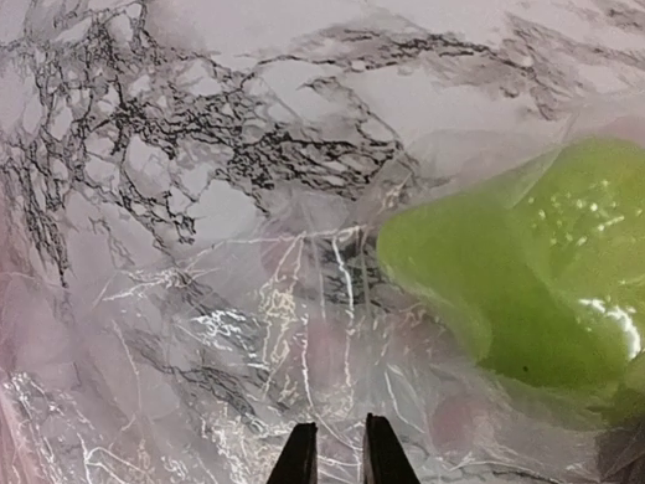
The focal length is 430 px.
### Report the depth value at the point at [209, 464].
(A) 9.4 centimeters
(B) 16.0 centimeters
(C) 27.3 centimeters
(B) 16.0 centimeters

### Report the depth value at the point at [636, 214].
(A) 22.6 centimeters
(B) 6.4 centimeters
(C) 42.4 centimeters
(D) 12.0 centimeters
(B) 6.4 centimeters

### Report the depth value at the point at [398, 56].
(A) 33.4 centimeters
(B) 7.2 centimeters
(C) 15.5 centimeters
(C) 15.5 centimeters

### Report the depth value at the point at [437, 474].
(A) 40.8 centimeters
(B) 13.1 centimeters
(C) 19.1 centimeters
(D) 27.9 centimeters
(B) 13.1 centimeters

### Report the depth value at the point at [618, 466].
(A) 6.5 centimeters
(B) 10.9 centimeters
(B) 10.9 centimeters

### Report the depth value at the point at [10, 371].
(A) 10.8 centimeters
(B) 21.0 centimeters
(B) 21.0 centimeters

